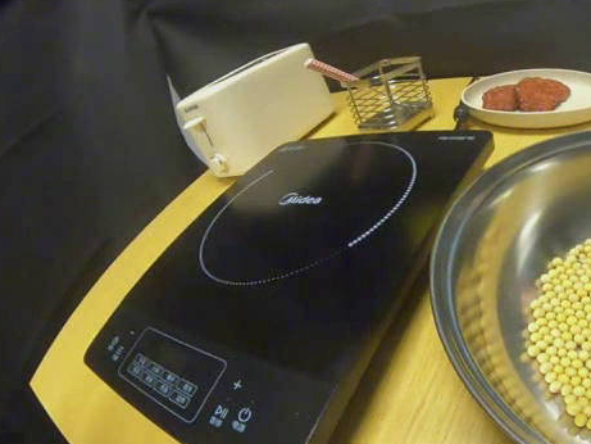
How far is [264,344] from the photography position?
24.0cm

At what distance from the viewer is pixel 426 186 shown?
0.315 metres

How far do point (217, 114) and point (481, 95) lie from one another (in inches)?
14.29

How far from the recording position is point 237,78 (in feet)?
1.741

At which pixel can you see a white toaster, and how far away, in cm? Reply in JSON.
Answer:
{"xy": [254, 111], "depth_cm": 56.3}

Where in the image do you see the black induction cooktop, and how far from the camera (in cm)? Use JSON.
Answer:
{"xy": [294, 258], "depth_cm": 29.9}

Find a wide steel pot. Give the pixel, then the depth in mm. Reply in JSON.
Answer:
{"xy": [537, 220], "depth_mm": 236}

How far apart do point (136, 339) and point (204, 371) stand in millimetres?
99

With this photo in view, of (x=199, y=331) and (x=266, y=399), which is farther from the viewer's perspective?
(x=199, y=331)

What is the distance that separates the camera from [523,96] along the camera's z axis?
0.472 meters

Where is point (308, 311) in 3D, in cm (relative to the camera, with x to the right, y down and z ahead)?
(0.7, 6.1, 24.8)

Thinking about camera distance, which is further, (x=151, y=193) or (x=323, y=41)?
(x=151, y=193)

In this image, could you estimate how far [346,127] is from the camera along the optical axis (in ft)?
2.087

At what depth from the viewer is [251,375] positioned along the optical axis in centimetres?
22.4

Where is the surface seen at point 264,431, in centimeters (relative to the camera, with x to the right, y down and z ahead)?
(-2.4, 11.6, 18.9)

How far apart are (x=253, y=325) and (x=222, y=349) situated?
2.7cm

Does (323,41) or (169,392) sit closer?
(169,392)

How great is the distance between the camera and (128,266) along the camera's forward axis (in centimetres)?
54.8

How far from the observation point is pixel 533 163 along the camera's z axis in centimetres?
24.0

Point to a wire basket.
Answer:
(394, 94)

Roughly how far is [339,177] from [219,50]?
2.326 feet
